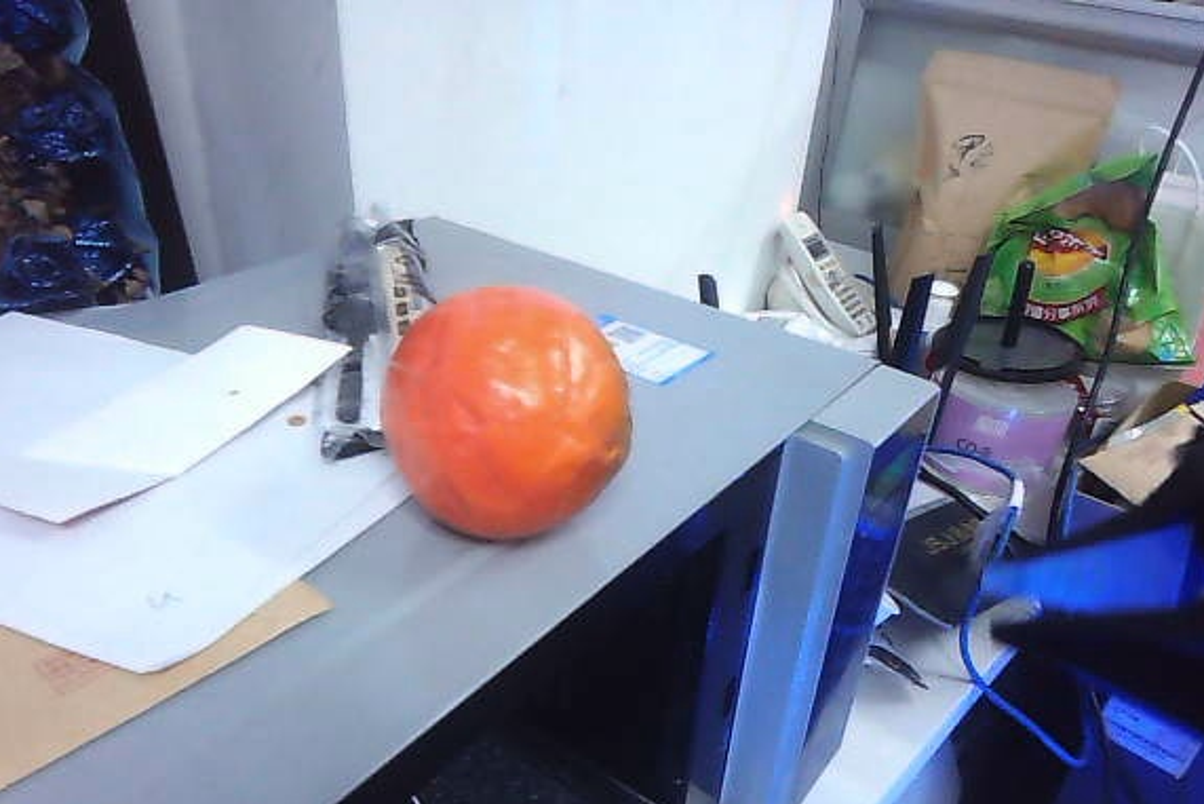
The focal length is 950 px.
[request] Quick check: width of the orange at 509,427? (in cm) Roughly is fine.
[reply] 7 centimetres.
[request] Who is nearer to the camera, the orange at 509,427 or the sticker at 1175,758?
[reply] The orange.
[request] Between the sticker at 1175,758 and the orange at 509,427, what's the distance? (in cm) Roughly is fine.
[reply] 69 centimetres.
